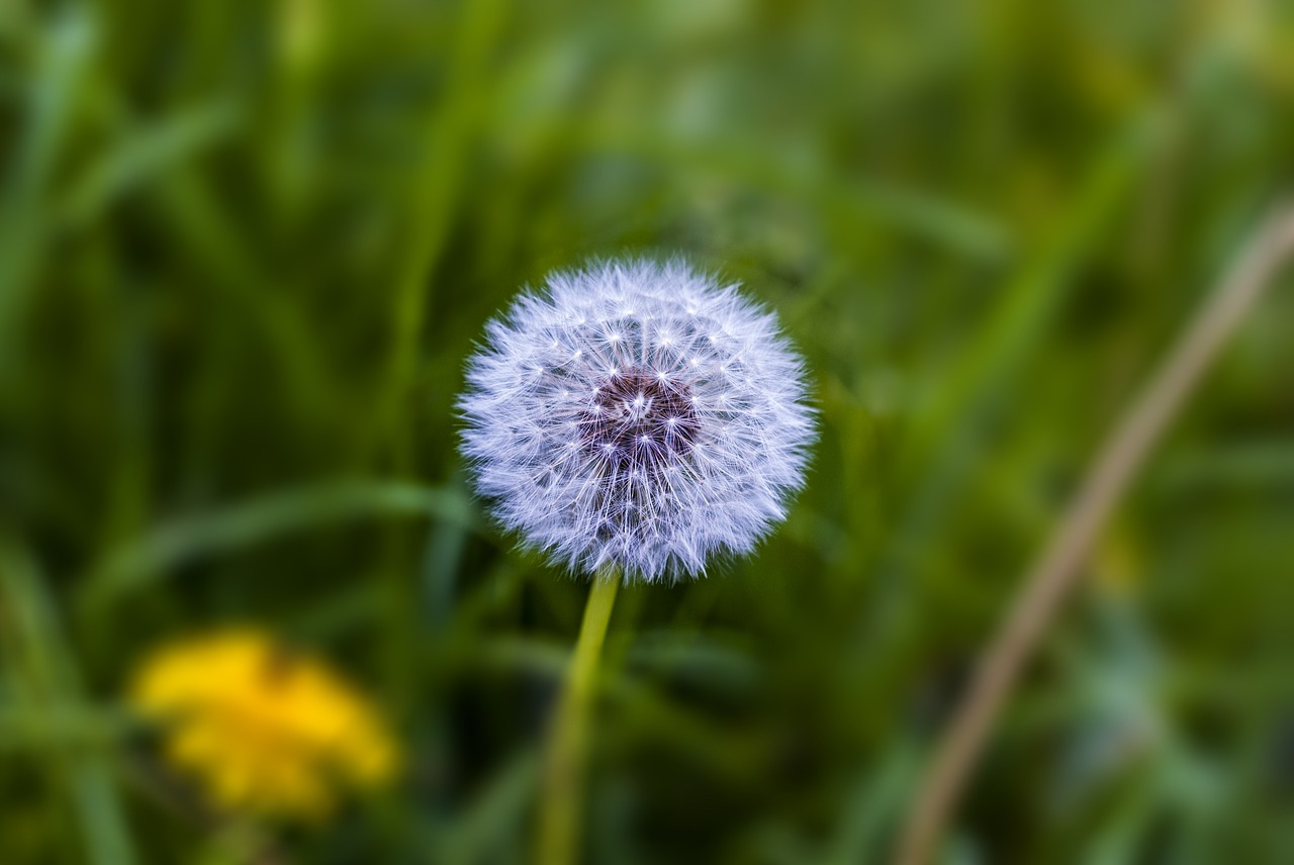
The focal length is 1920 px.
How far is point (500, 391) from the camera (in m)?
0.216
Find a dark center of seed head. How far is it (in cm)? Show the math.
Location: (641, 420)
Endpoints: (585, 420), (697, 420)
Size in the image = 697 − 585 = 112 px
Real size ≈ 1.3 cm
Distance = focal length × real size / size in the image = 1920 × 1.3 / 112 = 22.3 cm
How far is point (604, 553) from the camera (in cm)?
20.0
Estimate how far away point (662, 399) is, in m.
0.218
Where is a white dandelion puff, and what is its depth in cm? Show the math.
Location: (636, 417)
Endpoints: (462, 400), (812, 439)
Size in the image = √((812 − 462)² + (439 − 400)²) = 352 px
Real size ≈ 4.0 cm
Distance = focal length × real size / size in the image = 1920 × 4.0 / 352 = 21.8 cm
